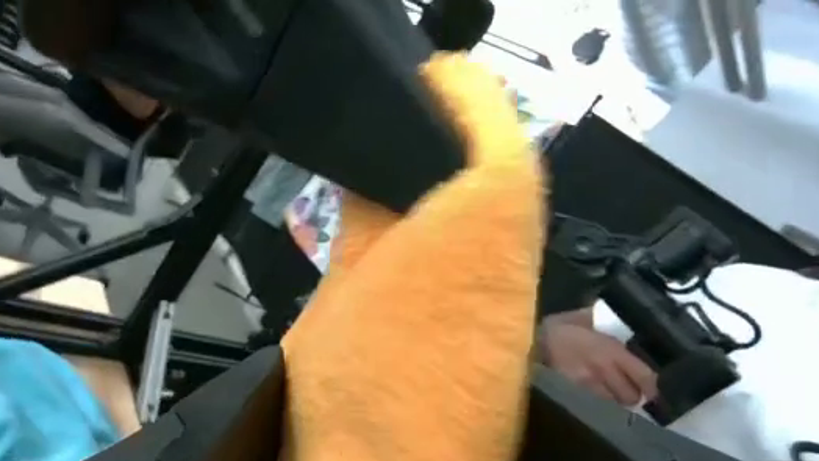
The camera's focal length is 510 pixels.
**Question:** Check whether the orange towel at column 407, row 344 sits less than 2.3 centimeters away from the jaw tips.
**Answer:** No.

